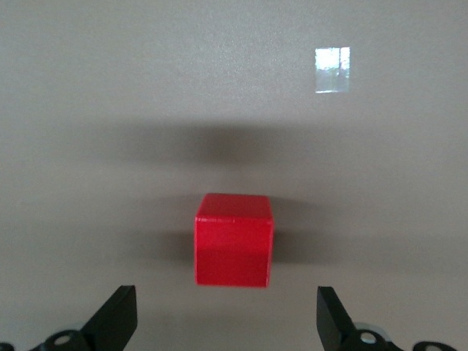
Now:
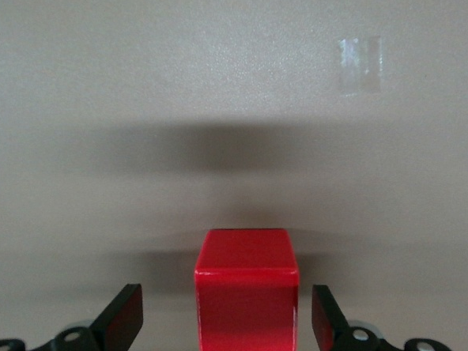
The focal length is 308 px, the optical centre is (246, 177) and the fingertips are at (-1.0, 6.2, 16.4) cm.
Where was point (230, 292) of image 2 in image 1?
[221, 235]
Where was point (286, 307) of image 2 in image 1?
[263, 248]
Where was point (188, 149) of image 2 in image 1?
[189, 140]
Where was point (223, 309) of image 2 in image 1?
[215, 248]
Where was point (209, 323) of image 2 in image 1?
[203, 258]
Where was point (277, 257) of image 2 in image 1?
[259, 212]
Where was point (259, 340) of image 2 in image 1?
[241, 274]
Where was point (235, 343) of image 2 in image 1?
[223, 275]
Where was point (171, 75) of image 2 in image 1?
[183, 68]
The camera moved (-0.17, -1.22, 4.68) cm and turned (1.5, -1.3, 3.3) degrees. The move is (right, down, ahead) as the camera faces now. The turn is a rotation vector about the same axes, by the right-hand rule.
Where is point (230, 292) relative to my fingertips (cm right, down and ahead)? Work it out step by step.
Same point in image 1: (221, 235)
Lens distortion: small
With the camera's turn undone = (221, 235) rotated by (-1.5, 1.3, -3.3) degrees = (232, 244)
Parallax in y = 244 - 292 = -48 px
Pixels from centre = 244 - 177 = 67 px
Depth = (focal length * move down - pixels from centre * move ahead) / parallax = (308 * (-1.22) - 67 * 4.68) / (-48) = (-375.76 - 313.56) / (-48) = -689.32 / (-48) = 14.4 cm
Right of the camera = (x - centre x) * depth / focal length = (230 - 246) * 14.4 / 308 = -0.7 cm
Down from the camera = (y - centre y) * depth / focal length = (292 - 177) * 14.4 / 308 = 5.4 cm
From the fingertips = (right, down, depth) - fingertips = (-0.7, 5.4, 14.4) - (-1.0, 6.2, 16.4) = (0.3, -0.8, -2.0) cm
If I closed now, would that point be between the fingertips? yes
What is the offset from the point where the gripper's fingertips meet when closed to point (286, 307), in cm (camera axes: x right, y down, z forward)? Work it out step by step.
Same point in image 1: (263, 248)
Lens distortion: small
With the camera's turn undone = (263, 248) rotated by (-1.5, 1.3, -3.3) degrees = (274, 255)
Parallax in y = 255 - 307 = -52 px
Pixels from centre = 255 - 177 = 78 px
Depth = (focal length * move down - pixels from centre * move ahead) / parallax = (308 * (-1.22) - 78 * 4.68) / (-52) = (-375.76 - 365.04) / (-52) = -740.8 / (-52) = 14.2 cm
Right of the camera = (x - centre x) * depth / focal length = (286 - 246) * 14.2 / 308 = 1.8 cm
Down from the camera = (y - centre y) * depth / focal length = (307 - 177) * 14.2 / 308 = 6.0 cm
From the fingertips = (right, down, depth) - fingertips = (1.8, 6.0, 14.2) - (-1.0, 6.2, 16.4) = (2.8, -0.2, -2.2) cm
If I closed now, would that point be between the fingertips? maybe
